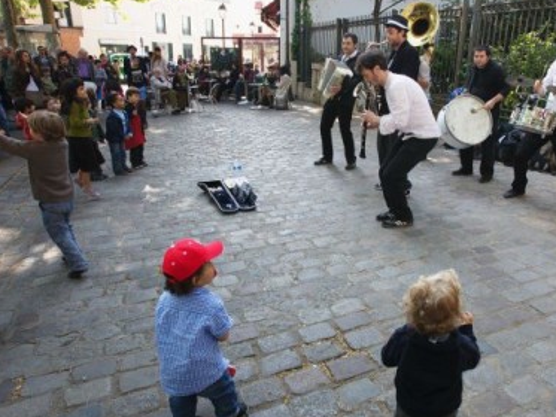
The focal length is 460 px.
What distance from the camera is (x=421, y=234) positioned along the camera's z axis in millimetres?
4722

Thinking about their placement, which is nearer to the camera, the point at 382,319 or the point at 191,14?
the point at 382,319

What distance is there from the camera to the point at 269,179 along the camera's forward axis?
700 centimetres

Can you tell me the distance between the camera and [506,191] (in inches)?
234

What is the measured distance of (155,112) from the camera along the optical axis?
14.9m

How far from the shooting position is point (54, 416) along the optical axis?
8.58 ft

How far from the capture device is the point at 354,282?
382 cm

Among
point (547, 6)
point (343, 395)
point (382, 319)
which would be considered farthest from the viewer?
point (547, 6)

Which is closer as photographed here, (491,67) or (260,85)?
(491,67)

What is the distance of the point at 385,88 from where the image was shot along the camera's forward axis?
4648 mm

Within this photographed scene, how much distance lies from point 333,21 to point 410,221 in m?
13.7

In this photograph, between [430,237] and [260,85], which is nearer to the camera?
[430,237]

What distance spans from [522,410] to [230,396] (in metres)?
1.55

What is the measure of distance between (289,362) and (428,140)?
2.89 m

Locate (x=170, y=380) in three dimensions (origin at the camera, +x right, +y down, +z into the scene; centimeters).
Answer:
(-49, 80, 222)

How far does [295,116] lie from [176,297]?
11893 millimetres

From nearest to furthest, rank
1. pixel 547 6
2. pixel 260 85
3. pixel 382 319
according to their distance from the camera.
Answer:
pixel 382 319
pixel 547 6
pixel 260 85

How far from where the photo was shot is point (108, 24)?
43646mm

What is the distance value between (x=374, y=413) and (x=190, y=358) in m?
1.04

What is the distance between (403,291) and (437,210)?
6.78 ft

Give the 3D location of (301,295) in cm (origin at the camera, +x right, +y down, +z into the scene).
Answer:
(20, 69, 367)

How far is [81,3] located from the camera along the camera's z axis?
2508 cm

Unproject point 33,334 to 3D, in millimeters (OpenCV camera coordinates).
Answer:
(-1665, 867, 3389)
